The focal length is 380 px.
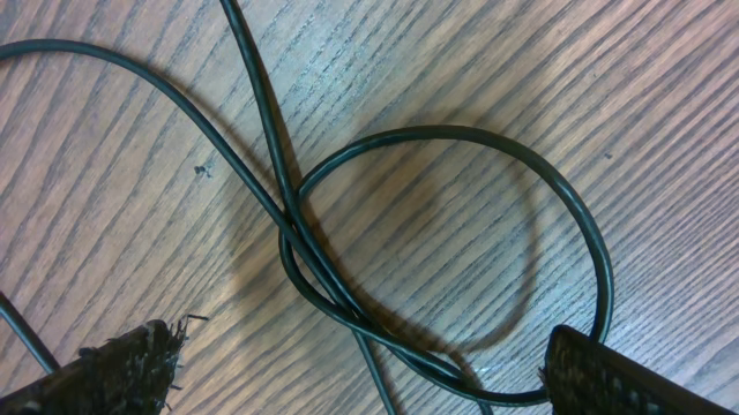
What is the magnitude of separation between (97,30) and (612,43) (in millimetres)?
179

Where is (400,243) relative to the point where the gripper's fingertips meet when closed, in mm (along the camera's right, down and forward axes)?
(13, -20, 51)

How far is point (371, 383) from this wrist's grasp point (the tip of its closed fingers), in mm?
78

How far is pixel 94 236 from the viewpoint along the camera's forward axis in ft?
0.49

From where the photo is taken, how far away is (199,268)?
0.15 m

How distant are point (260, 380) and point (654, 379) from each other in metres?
0.14

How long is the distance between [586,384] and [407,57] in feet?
0.35

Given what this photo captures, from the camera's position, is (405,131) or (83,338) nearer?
(405,131)

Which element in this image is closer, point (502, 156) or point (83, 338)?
point (502, 156)

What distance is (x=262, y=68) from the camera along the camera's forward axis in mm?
132

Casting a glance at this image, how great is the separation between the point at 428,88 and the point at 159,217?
0.375 feet

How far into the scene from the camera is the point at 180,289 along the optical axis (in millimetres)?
154

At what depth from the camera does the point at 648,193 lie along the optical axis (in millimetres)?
136

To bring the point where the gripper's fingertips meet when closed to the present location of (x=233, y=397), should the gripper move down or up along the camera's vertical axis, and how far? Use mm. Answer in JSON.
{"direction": "down", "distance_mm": 51}

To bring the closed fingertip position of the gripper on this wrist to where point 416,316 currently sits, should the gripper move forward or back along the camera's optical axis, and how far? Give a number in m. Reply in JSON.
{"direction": "forward", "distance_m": 0.057}

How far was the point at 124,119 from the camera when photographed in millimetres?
139

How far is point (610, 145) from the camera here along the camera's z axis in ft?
0.44

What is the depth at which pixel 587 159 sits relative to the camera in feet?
0.44

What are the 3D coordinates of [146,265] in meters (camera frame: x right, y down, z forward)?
(-0.090, 0.025, 0.152)

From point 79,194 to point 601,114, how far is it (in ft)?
0.65

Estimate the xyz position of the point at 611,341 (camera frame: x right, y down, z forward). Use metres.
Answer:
(0.100, 0.055, 0.151)

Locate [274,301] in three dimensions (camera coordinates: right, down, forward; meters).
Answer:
(-0.038, 0.039, 0.154)

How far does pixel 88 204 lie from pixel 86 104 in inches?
1.53

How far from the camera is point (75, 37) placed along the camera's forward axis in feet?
0.43

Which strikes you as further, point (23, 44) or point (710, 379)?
point (710, 379)
